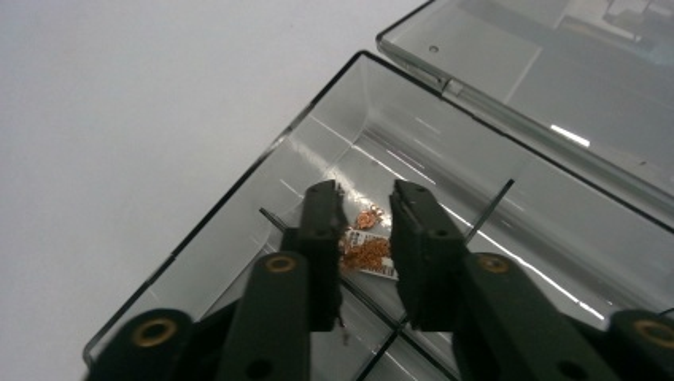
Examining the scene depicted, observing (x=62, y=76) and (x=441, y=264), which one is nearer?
(x=441, y=264)

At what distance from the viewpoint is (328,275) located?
73 millimetres

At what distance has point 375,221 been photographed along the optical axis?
0.134 m

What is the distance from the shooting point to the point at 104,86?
190 mm

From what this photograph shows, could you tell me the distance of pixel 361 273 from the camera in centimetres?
12.5

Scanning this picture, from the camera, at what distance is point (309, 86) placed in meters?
0.167

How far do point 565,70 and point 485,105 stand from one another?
0.042m

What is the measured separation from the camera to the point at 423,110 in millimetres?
118

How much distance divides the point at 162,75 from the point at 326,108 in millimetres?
119

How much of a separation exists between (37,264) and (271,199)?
0.411ft

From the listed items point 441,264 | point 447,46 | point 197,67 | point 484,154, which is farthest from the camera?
point 197,67

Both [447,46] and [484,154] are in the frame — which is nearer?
[484,154]

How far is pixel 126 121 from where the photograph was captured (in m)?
0.179

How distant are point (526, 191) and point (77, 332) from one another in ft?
0.606

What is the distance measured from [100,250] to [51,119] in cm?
8.8

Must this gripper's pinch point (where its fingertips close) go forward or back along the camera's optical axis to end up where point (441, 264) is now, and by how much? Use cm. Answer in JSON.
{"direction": "back", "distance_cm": 4.0}

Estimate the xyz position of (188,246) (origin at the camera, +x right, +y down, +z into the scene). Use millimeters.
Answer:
(-44, 17, 102)

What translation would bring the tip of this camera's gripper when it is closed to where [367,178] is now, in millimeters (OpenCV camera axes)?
(4, -11, 29)

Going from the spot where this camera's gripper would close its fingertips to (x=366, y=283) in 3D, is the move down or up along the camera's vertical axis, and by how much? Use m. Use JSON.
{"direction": "down", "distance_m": 0.027}

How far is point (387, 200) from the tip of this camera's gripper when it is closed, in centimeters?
2.7

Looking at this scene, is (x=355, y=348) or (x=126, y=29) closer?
(x=355, y=348)

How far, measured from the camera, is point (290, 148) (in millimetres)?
113

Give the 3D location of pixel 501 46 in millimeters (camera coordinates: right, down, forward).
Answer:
(75, -65, 155)

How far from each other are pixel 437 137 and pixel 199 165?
108 mm

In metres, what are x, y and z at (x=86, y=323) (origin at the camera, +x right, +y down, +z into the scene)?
(-0.106, 0.056, 0.145)

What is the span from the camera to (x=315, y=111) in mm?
112

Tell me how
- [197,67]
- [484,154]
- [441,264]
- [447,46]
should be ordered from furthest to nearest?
[197,67], [447,46], [484,154], [441,264]
